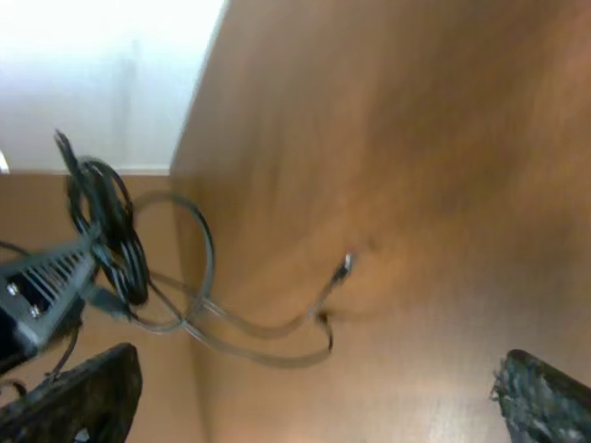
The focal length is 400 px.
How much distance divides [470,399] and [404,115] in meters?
0.203

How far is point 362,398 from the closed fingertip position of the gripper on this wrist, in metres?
0.299

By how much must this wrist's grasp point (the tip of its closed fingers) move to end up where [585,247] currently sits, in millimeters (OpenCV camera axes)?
(136, -22, 91)

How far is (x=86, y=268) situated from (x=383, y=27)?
0.290 meters

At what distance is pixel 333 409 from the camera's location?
408 millimetres

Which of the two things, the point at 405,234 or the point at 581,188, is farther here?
the point at 405,234

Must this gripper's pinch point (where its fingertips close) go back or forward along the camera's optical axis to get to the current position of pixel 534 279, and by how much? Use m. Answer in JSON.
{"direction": "forward", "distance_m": 0.115}

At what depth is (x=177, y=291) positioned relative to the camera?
3.401ft

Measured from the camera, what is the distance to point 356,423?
372 millimetres

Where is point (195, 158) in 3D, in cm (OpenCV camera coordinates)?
(-21.4, -13.6, 87.4)

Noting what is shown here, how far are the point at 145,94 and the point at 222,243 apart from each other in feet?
1.156

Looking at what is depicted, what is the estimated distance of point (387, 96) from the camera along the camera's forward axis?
310 mm

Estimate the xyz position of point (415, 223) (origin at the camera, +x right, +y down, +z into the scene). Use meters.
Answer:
(0.089, 0.001, 0.291)

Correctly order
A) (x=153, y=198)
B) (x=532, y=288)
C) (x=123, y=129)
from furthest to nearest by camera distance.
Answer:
(x=153, y=198), (x=123, y=129), (x=532, y=288)

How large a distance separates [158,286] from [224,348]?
357mm

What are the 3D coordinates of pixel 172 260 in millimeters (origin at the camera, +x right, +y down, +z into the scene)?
(-316, 101, 1062)

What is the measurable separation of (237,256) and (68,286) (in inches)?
14.33

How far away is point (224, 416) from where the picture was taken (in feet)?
2.516

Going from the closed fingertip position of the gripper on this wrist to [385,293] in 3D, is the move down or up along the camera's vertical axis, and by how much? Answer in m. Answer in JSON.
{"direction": "down", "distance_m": 0.025}

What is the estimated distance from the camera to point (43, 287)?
0.295 m

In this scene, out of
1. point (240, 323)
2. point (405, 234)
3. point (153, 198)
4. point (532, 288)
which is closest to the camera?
point (532, 288)

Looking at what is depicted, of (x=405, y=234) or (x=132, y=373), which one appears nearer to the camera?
(x=132, y=373)

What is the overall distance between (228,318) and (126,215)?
457 millimetres

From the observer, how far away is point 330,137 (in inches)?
15.27

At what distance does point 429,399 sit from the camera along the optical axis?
0.939 feet

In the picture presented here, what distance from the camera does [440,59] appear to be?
0.261 meters

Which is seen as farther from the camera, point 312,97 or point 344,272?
point 312,97
